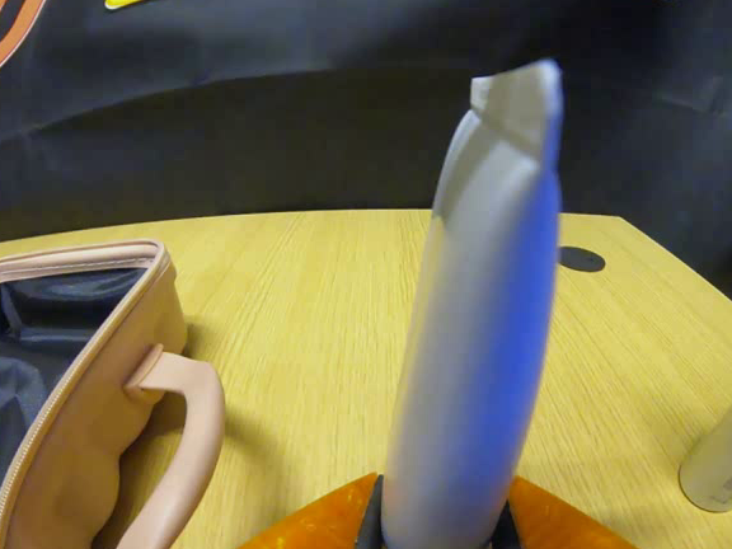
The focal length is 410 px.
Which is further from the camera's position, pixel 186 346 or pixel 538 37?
pixel 538 37

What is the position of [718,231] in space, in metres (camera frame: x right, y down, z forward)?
(0.498, -0.086, 0.414)

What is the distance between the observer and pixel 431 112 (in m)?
0.383

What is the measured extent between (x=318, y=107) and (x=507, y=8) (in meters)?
0.230

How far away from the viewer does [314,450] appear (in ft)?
0.532

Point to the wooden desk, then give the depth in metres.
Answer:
(296, 303), 0.276 metres

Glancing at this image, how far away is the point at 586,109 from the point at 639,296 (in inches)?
10.00

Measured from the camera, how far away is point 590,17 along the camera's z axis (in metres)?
0.301

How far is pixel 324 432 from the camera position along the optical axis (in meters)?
0.172

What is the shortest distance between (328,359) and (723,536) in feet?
0.744

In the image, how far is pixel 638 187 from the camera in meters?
0.404

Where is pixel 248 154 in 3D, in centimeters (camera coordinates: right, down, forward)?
(-13.4, -14.9, 41.5)

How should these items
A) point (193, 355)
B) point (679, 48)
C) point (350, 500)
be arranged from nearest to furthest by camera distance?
1. point (350, 500)
2. point (193, 355)
3. point (679, 48)

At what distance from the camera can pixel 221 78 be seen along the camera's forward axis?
366 millimetres

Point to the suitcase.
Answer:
(67, 442)

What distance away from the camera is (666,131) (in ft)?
1.177

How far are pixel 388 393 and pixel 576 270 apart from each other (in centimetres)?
21.0

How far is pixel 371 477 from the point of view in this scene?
13.1cm

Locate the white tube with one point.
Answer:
[474,353]

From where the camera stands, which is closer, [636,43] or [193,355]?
[193,355]
